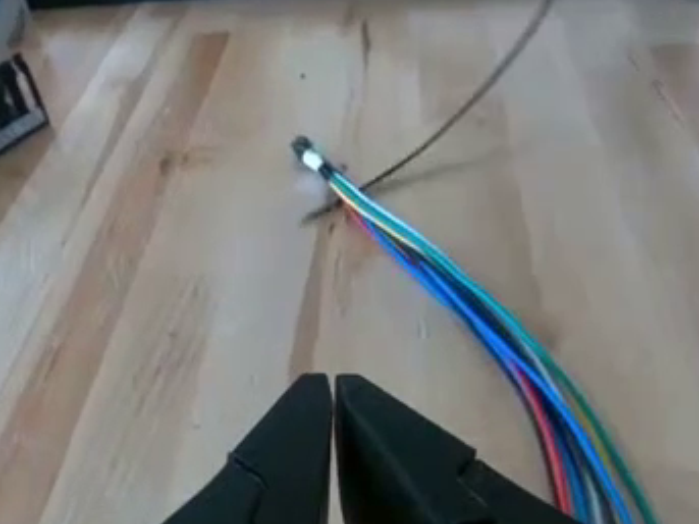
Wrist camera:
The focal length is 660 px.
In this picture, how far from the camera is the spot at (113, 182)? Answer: approx. 35.1 cm
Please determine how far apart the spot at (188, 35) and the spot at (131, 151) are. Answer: approx. 14.3 cm
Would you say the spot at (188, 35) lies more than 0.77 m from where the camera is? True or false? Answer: false
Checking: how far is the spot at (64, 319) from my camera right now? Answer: approx. 28.0 cm
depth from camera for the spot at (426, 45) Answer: approx. 44.1 cm
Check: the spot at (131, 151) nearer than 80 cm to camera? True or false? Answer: true
